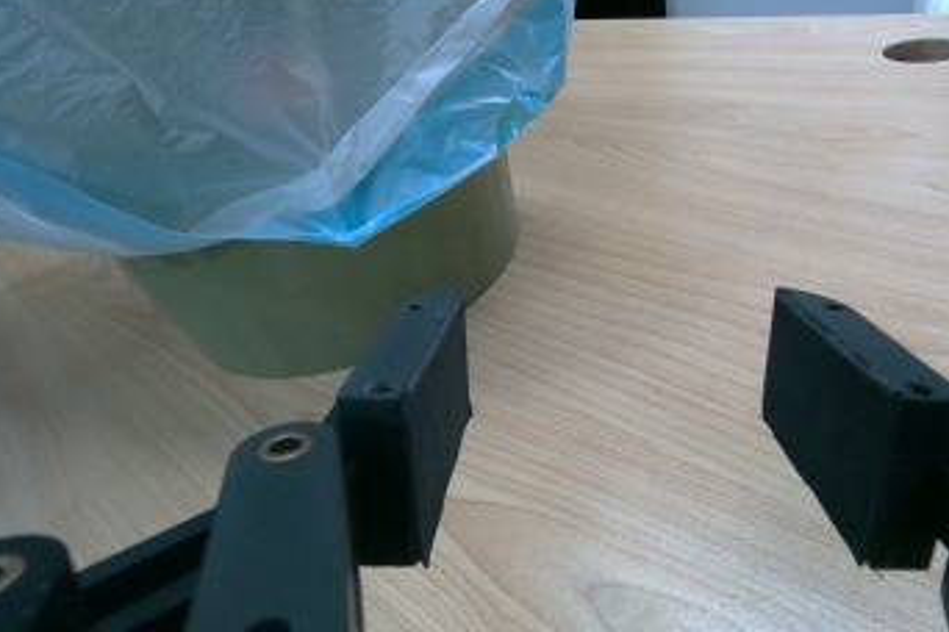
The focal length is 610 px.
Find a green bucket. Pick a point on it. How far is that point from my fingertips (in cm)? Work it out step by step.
Where the fingertips would meet: pixel (612, 333), depth ≈ 11.2 cm
Green bucket: pixel (281, 306), depth ≈ 22.0 cm
Forward = object depth - fingertip depth = 22.0 - 11.2 = 10.8 cm
Right of the fingertips ≈ -11.2 cm
Down from the fingertips ≈ -0.4 cm
Total distance = sqrt(forward^2 + right^2 + down^2) = sqrt(10.8^2 + (-11.2)^2 + (-0.4)^2) = 15.6 cm
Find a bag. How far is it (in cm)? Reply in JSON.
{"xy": [220, 103], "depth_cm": 17.3}
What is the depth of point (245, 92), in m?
0.173
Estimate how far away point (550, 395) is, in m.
0.207
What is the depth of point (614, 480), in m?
0.174
